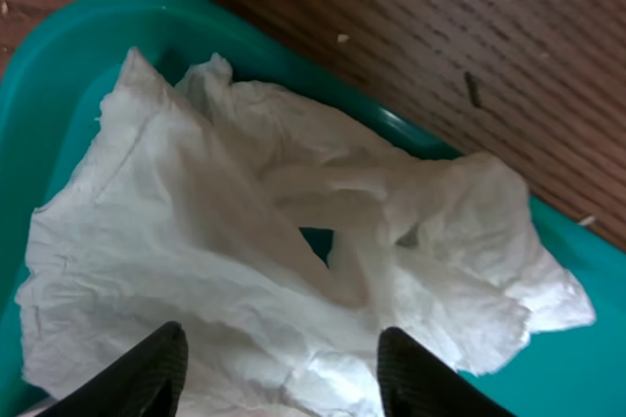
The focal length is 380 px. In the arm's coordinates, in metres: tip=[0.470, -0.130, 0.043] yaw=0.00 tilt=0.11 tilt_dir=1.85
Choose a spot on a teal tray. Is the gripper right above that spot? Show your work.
Teal tray: at (580, 374)
Where the gripper would land: (283, 300)
Gap right in the image ≈ 0.117 m
Gap up in the image ≈ -0.046 m
Image right, in the arm's axes = (cos(yaw), sin(yaw)) = (cos(0.00), sin(0.00)) = (1.000, 0.000)
Image up, in the arm's axes = (-sin(yaw), cos(yaw)) = (0.000, 1.000)
Move = gap right * image right + gap up * image up = 0.117 * (1.000, 0.000) + (-0.046) * (0.000, 1.000) = (0.117, -0.046) m
Target = tip + move = (0.470, -0.130) + (0.117, -0.046) = (0.587, -0.176) m
Length of the move = sqrt(0.117^2 + (-0.046)^2) = 0.126 m
Lined up (within 0.02 m)? 0.126 >= 0.02, so no
